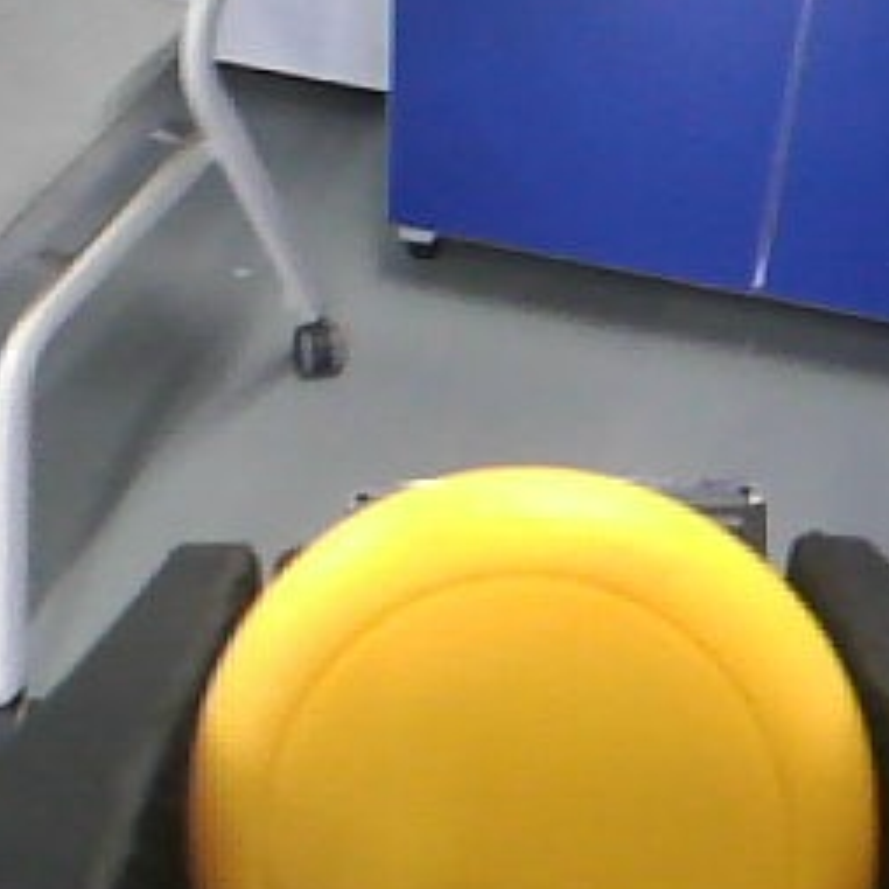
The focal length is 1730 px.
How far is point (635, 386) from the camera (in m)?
1.765
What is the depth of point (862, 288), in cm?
173.8
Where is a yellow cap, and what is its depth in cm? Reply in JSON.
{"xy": [533, 834], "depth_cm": 9.0}
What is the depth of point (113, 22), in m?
1.437
